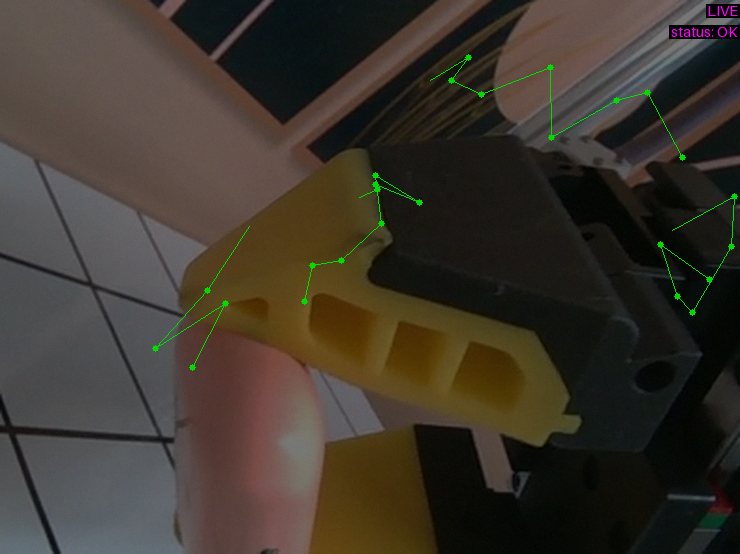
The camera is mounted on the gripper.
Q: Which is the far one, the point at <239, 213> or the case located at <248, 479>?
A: The point at <239, 213>
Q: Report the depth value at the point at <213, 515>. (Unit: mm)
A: 116 millimetres
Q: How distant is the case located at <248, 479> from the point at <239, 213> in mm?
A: 575 millimetres
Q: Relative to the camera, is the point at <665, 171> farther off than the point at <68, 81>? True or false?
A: False
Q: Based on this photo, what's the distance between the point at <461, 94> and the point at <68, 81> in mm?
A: 371 millimetres
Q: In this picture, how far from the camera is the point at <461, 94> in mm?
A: 708 millimetres
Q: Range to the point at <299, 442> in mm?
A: 116 millimetres
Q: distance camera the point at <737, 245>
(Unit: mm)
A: 131 millimetres
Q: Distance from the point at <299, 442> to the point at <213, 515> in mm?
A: 19 millimetres
